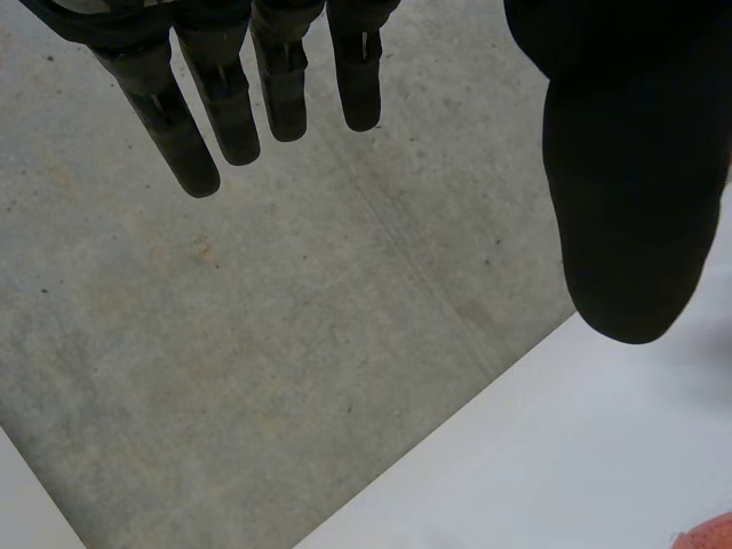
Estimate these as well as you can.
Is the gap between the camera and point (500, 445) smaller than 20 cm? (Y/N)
N
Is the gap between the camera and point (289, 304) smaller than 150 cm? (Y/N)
Y
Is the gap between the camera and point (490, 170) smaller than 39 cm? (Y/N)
N
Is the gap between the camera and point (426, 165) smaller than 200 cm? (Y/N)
Y
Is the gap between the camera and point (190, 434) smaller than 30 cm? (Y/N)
N
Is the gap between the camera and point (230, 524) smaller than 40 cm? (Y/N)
N
